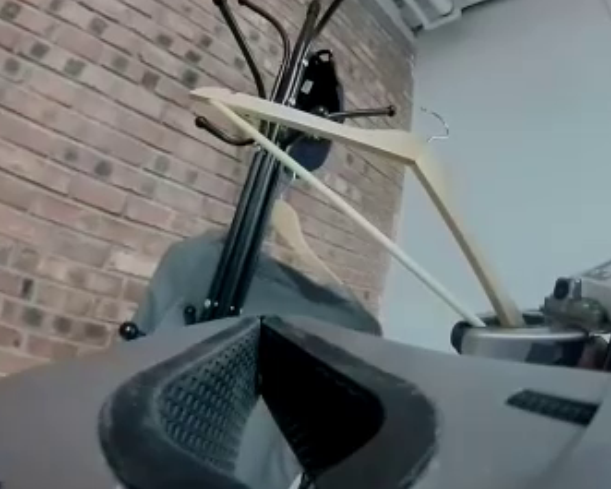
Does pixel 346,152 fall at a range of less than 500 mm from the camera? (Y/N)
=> N
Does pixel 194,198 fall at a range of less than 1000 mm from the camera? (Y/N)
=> Y
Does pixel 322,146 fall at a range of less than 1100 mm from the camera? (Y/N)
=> Y
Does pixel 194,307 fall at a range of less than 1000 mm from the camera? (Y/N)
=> Y
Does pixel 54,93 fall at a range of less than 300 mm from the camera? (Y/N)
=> N
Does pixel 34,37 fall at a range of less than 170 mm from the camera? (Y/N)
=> N
